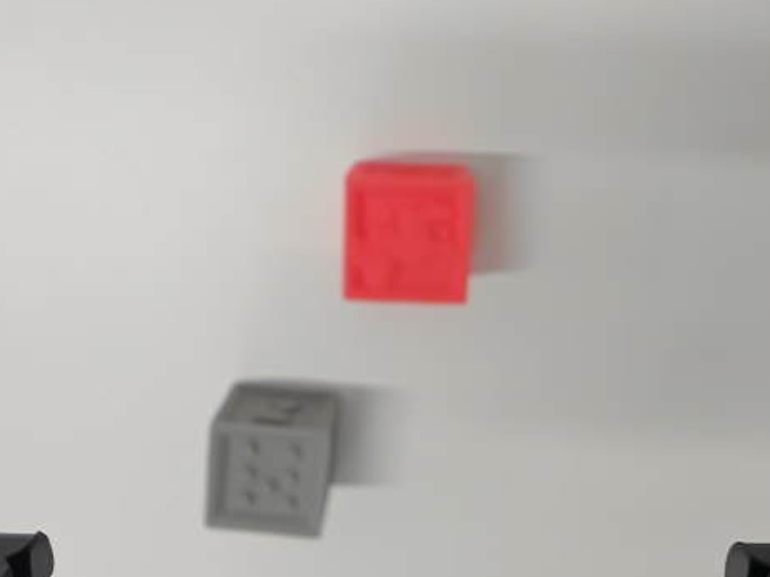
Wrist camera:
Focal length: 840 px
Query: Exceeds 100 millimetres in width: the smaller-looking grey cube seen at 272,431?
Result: No
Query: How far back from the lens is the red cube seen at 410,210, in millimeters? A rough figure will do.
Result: Around 357 millimetres
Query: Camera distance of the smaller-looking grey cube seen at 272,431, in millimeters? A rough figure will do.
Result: Around 382 millimetres
